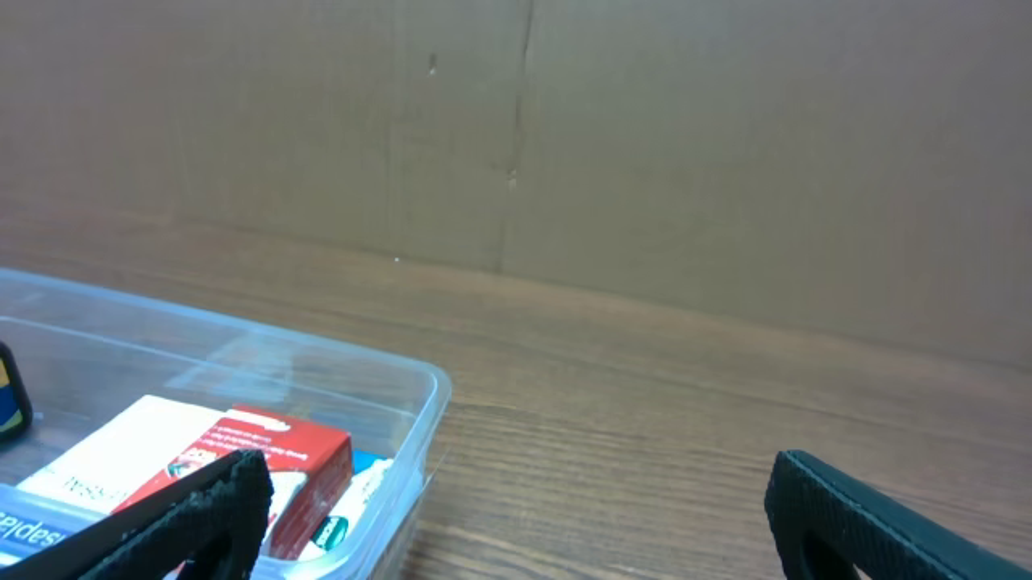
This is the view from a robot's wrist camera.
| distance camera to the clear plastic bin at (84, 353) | 32.8 cm. |
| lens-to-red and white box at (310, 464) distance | 24.3 cm. |
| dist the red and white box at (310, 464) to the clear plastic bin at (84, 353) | 20.0 cm. |
